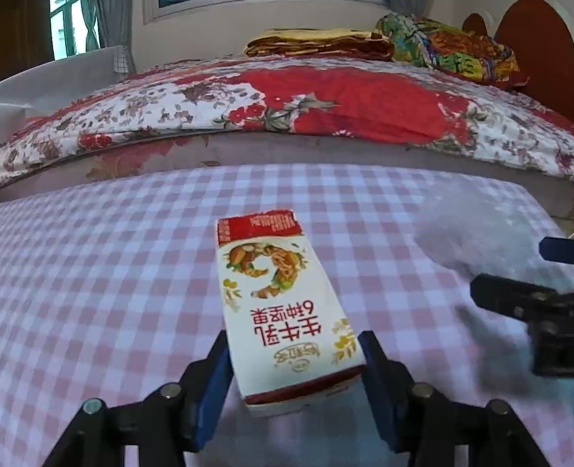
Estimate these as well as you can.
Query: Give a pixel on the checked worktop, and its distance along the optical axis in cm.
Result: (75, 275), 18.9 centimetres
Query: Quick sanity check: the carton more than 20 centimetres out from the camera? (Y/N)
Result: N
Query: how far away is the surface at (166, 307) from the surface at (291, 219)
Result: about 9.9 centimetres
